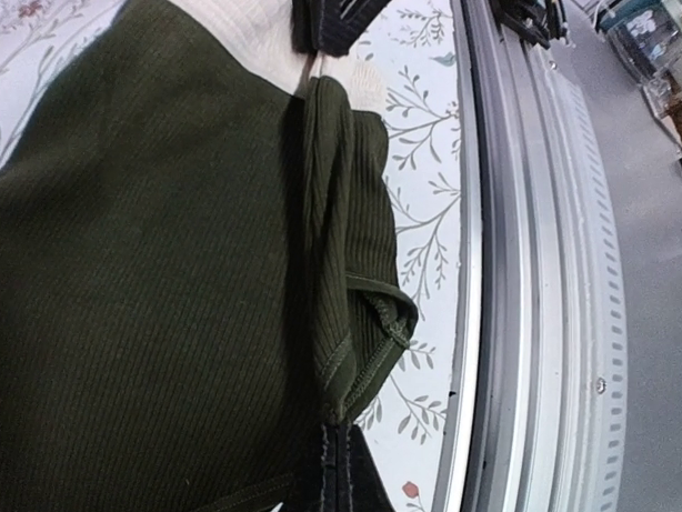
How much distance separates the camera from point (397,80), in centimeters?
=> 18.9 centimeters
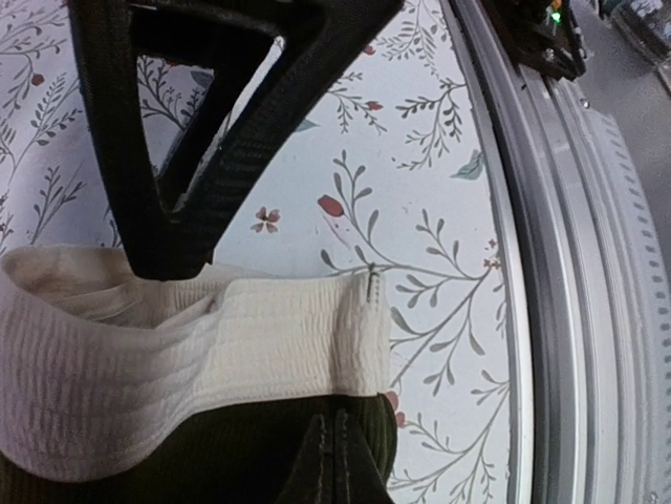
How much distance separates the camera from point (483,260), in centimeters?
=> 14.5 centimeters
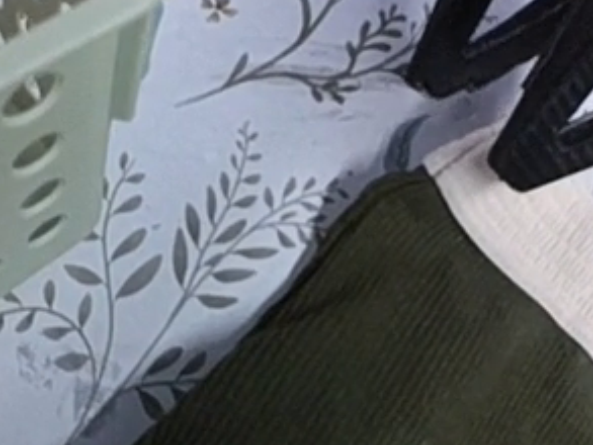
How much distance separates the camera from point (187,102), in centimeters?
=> 17.0 centimeters
